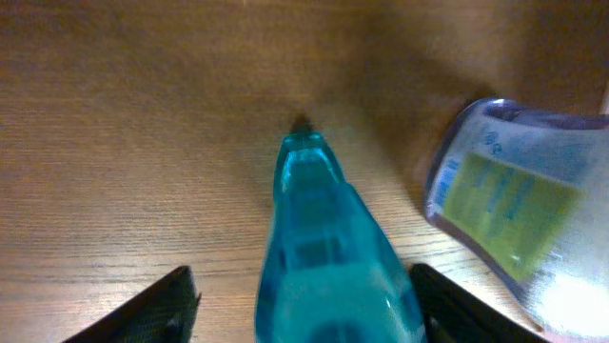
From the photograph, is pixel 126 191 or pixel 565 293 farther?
pixel 126 191

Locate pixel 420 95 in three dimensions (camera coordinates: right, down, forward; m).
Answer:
(0.068, -0.046, 0.183)

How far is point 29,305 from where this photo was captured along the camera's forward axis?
0.209 metres

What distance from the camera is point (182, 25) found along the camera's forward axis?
0.168m

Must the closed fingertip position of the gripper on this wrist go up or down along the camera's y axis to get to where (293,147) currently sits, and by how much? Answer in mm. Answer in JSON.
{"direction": "up", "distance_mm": 48}

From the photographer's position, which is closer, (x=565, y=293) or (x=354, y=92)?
(x=565, y=293)

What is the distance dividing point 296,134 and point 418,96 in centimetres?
7.6

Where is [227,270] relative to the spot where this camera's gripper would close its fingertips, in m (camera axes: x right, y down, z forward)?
(-0.052, 0.032, 0.113)

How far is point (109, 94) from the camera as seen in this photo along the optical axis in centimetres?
17.6

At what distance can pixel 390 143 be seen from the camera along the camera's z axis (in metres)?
0.190

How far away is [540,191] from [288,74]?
0.435ft

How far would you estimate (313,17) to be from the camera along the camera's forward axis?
0.558 feet

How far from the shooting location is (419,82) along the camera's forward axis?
181mm

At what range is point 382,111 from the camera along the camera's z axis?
0.607 feet

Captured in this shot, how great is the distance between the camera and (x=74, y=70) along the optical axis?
17.2 centimetres

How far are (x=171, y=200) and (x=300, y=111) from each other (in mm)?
98

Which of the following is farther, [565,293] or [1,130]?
[1,130]

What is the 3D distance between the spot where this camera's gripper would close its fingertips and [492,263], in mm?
95

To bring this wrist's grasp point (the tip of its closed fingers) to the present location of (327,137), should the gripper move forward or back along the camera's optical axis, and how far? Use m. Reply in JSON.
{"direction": "forward", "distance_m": 0.092}

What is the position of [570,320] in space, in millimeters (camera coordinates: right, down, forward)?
(92, 51, 106)

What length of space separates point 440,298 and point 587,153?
0.263 feet

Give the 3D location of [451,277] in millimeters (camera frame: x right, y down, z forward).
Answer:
(103, 75, 217)

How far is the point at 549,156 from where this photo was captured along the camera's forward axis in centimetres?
11.9

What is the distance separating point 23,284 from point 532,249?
29.2 centimetres
